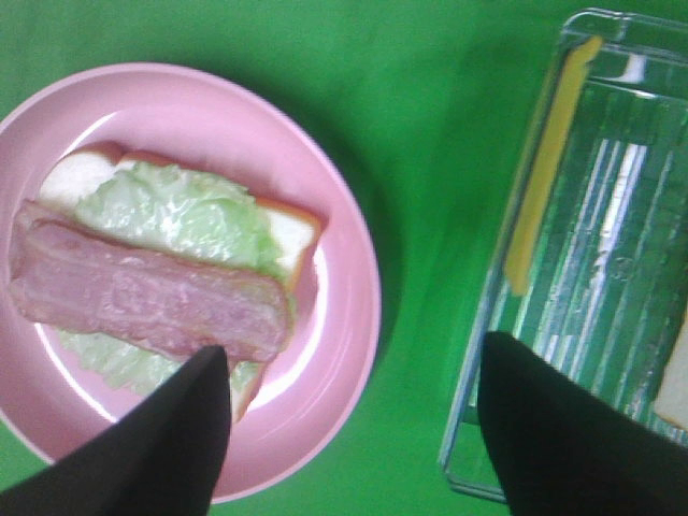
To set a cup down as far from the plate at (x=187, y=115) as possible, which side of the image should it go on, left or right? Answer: right
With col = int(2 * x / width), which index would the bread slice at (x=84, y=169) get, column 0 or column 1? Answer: column 0
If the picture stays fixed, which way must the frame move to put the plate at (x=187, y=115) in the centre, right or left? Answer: left
